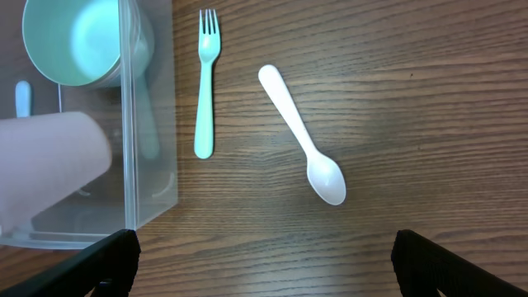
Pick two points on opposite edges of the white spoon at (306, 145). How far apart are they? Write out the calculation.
Actual size ≈ 16.0 cm
Endpoints: (260, 69), (341, 202)
Size in the image = √((341 − 260)² + (202 − 69)²) = 156 px
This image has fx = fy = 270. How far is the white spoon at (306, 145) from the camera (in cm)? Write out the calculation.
Depth = focal length × actual size ÷ size in the image = 270 × 16.0 ÷ 156 = 27.7 cm
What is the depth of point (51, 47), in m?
0.28
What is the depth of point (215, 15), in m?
0.29
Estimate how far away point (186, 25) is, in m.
0.30
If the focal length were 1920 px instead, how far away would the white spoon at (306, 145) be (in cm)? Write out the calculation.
Depth = focal length × actual size ÷ size in the image = 1920 × 16.0 ÷ 156 = 196.9 cm
